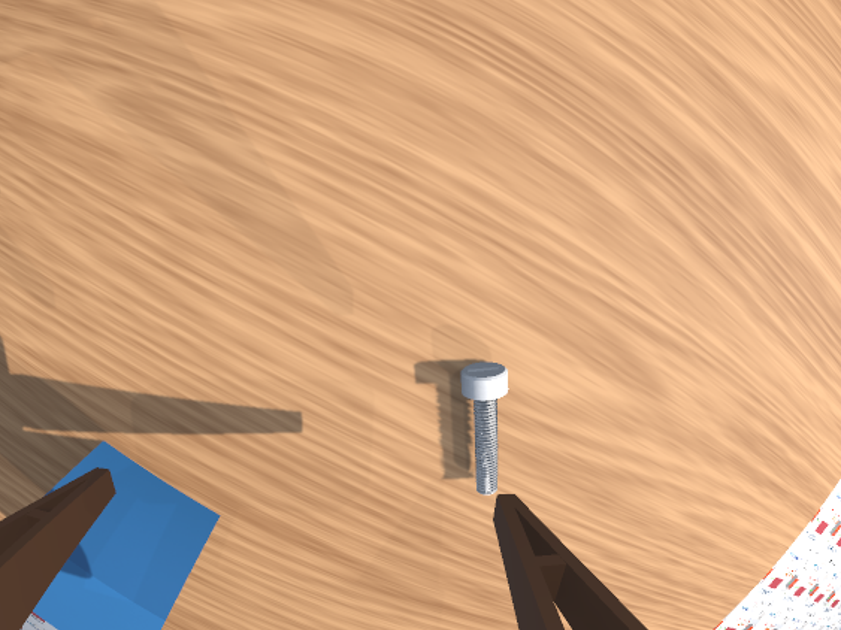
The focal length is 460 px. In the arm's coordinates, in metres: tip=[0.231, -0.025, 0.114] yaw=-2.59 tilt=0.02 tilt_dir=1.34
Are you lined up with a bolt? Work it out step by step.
Bolt: pixel (484, 390)
Going straight down, the gripper lands at: (318, 418)
Error right in the image ≈ 0.040 m
Error up in the image ≈ 0.014 m
Image right, in the arm's axes = (cos(yaw), sin(yaw)) = (cos(-2.59), sin(-2.59)) = (-0.852, -0.524)
Image up, in the arm's axes = (-sin(yaw), cos(yaw)) = (0.524, -0.852)
Move = error right * image right + error up * image up = 0.040 * (-0.852, -0.524) + 0.014 * (0.524, -0.852) = (-0.027, -0.033) m
Target = tip + move = (0.231, -0.025) + (-0.027, -0.033) = (0.204, -0.058) m
Length of the move = sqrt((-0.027)^2 + (-0.033)^2) = 0.043 m
Lined up (within 0.02 m)? 0.043 >= 0.02, so no
